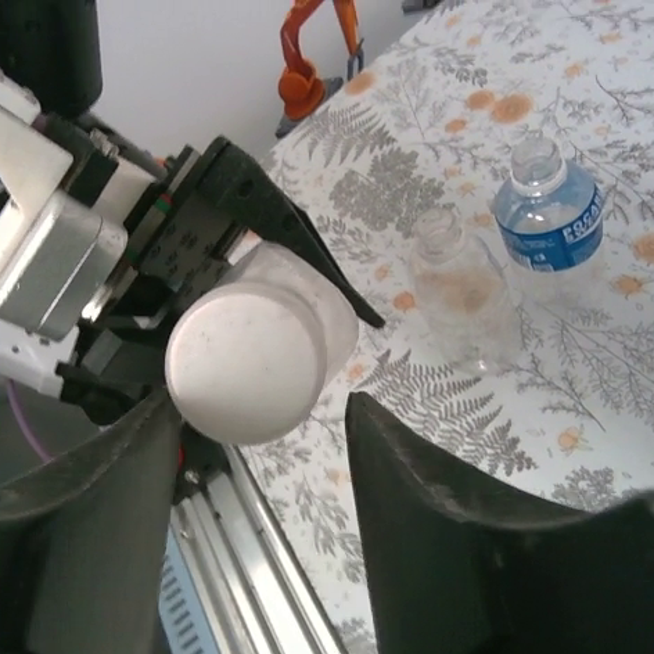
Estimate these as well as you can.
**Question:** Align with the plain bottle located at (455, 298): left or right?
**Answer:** I'm going with right.

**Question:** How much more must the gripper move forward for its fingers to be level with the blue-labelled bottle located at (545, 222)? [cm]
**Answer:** The blue-labelled bottle located at (545, 222): 19.3 centimetres.

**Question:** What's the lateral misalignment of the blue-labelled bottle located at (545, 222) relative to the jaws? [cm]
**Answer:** For the blue-labelled bottle located at (545, 222): 17.5 centimetres to the right.

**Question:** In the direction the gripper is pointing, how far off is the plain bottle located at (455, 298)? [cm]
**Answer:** 17.2 centimetres.

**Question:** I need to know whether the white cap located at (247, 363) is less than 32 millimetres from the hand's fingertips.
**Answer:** yes

